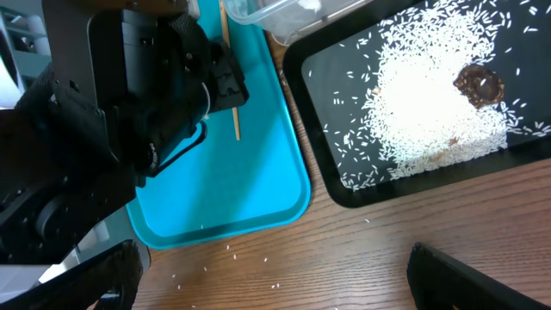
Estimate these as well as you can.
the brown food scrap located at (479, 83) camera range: 0.26 m.
